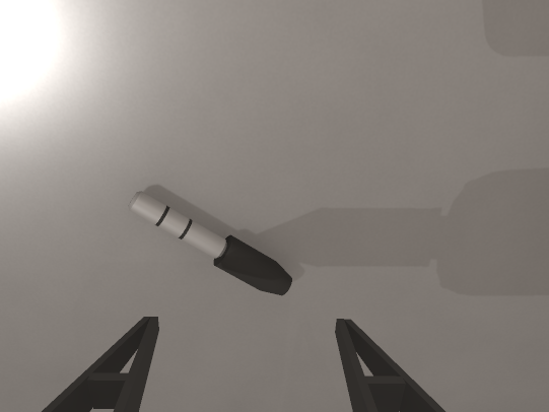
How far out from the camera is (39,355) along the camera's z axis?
0.138 meters

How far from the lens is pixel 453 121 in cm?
10.9

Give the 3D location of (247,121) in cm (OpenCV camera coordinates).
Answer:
(-0.7, -2.3, 10.5)

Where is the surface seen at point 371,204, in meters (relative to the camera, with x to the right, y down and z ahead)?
(0.029, -0.001, 0.119)

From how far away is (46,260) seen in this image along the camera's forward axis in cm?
12.0

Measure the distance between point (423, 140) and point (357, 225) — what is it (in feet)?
0.102

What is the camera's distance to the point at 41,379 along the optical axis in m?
0.143

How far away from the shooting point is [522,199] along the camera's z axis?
12.3 centimetres

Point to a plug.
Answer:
(217, 247)

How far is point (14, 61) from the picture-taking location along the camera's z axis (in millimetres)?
93

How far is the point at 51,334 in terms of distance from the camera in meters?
0.134

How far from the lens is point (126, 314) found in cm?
13.2

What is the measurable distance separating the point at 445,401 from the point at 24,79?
0.600 feet
